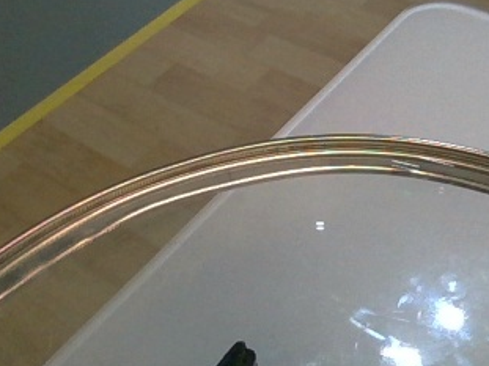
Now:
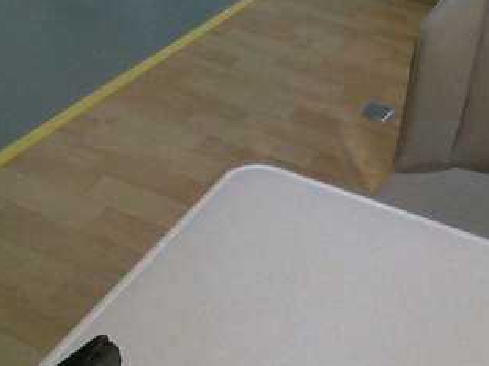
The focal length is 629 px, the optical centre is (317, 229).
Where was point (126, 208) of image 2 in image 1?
[291, 69]
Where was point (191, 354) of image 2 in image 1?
[346, 241]
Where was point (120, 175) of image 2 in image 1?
[285, 34]
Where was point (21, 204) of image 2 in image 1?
[187, 65]
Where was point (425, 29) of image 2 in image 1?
out of view
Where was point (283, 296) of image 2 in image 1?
hidden
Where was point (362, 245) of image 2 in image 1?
out of view
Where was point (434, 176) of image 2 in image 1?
out of view
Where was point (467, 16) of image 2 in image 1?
out of view
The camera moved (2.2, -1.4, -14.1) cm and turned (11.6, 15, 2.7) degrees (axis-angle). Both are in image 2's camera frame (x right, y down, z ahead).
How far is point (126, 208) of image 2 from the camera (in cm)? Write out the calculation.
Match in image 1: (291, 69)
Lens distortion: small
With the camera's turn undone = (291, 69) rotated by (-11.6, -15, -2.7) degrees = (118, 201)
Parallax in x = 118 - 126 = -8 px, too small to triangulate
Depth by eye ~ 189.7 cm
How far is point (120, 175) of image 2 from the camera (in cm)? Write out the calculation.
Match in image 1: (285, 34)
Lens distortion: small
With the camera's turn undone = (285, 34) rotated by (-11.6, -15, -2.7) degrees = (112, 167)
Parallax in x = 112 - 120 = -8 px, too small to triangulate
Depth by eye ~ 202.5 cm
